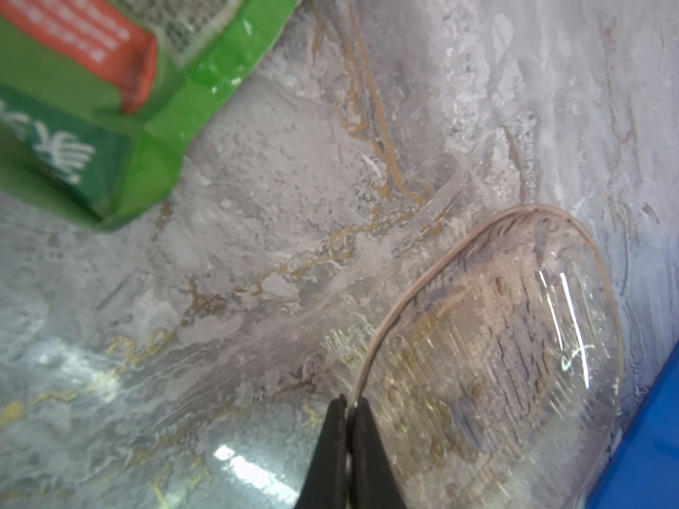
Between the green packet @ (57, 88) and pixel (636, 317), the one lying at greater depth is pixel (636, 317).
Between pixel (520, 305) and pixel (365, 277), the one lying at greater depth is pixel (520, 305).
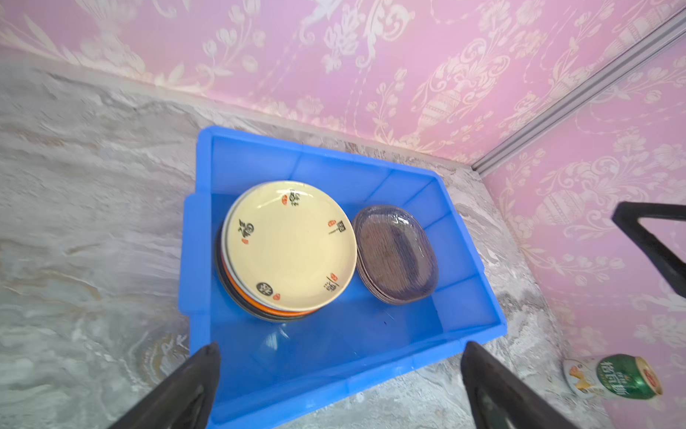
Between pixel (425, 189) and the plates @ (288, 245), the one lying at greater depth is pixel (425, 189).
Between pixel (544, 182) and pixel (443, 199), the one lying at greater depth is pixel (544, 182).
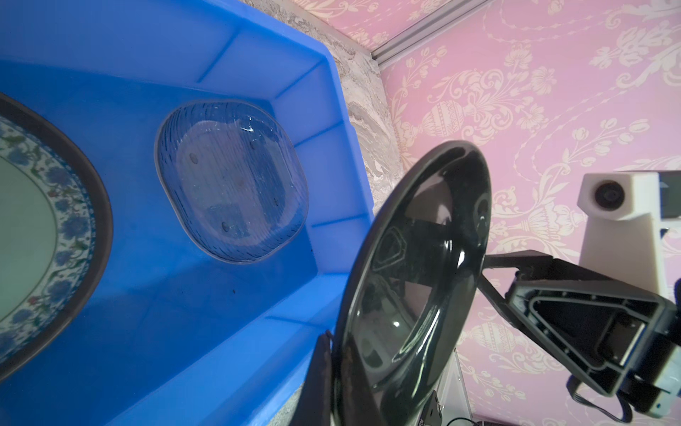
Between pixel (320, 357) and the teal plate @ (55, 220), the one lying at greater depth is the teal plate @ (55, 220).
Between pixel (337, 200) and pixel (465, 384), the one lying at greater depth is pixel (465, 384).
